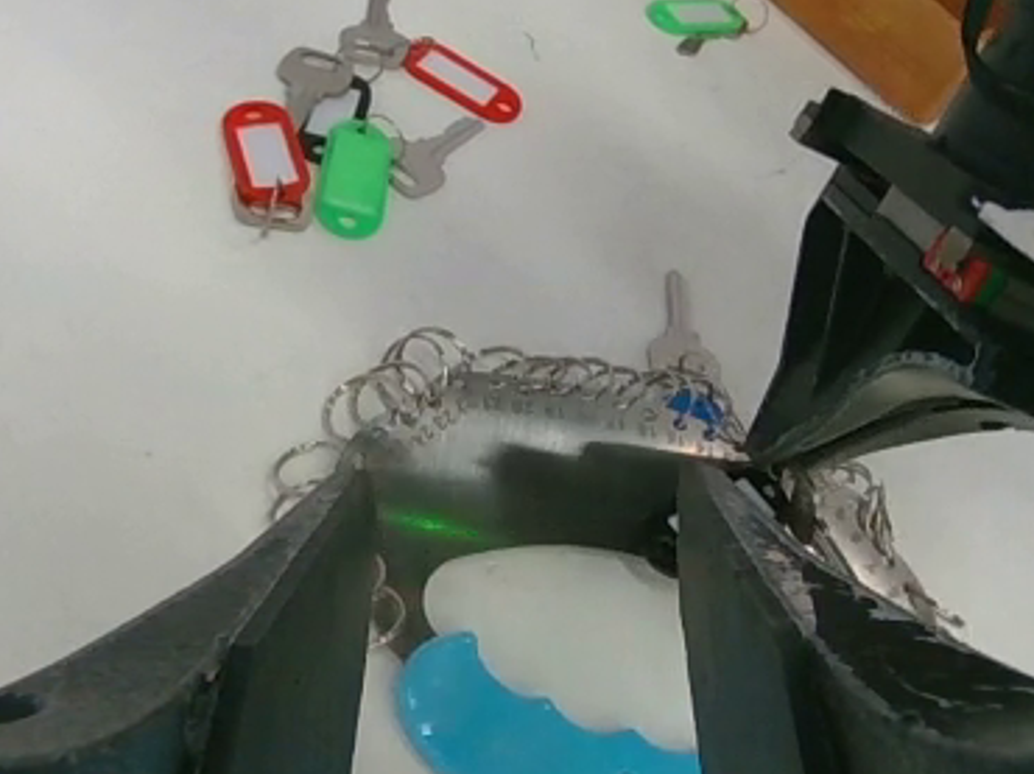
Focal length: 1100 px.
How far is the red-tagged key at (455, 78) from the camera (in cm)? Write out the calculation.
Physical span ≈ 4.8 cm
Edges: (408, 48), (517, 117)
Span in the image = √((517 − 408)² + (117 − 48)²) = 129 px
Distance = focal length × physical span ÷ span in the image = 1100 × 4.8 ÷ 129 = 40.9 cm
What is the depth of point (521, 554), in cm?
29.2
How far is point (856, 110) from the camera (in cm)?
25.1
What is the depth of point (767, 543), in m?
0.114
